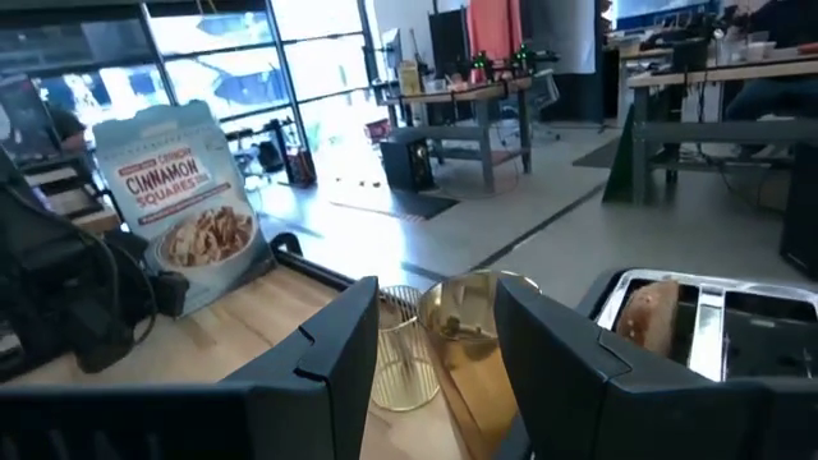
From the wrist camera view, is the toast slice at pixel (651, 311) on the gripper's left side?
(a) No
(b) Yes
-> (a) No
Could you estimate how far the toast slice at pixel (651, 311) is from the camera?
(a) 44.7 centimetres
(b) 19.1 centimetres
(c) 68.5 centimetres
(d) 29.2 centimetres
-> (b) 19.1 centimetres
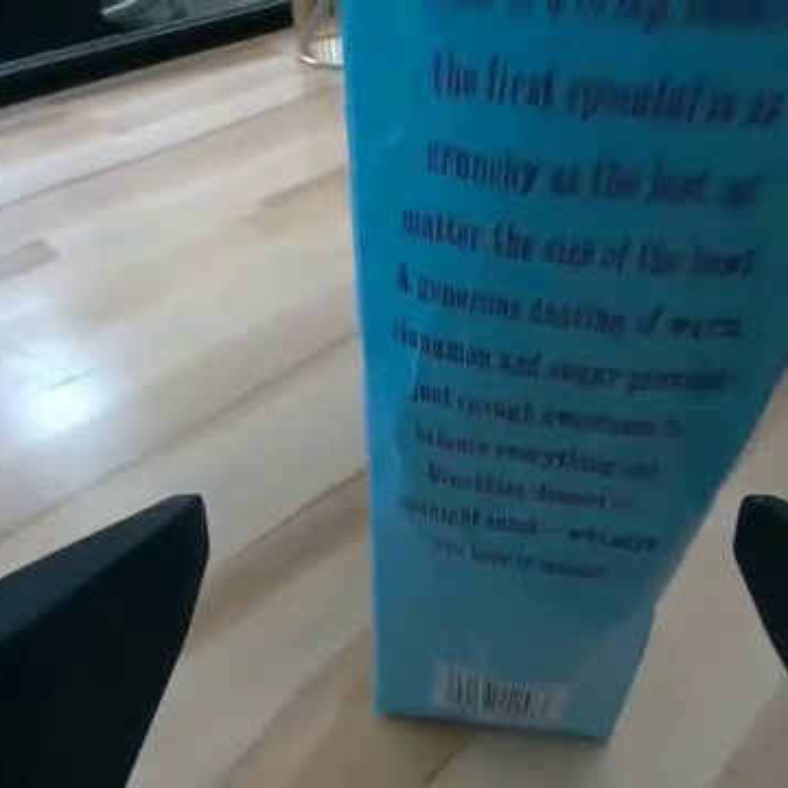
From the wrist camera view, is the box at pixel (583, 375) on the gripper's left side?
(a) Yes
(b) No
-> (b) No
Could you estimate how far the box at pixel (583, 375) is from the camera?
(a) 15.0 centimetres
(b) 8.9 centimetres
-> (b) 8.9 centimetres
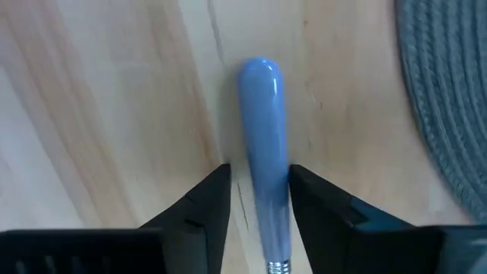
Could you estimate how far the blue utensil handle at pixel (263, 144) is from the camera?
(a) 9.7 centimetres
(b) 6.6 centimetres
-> (a) 9.7 centimetres
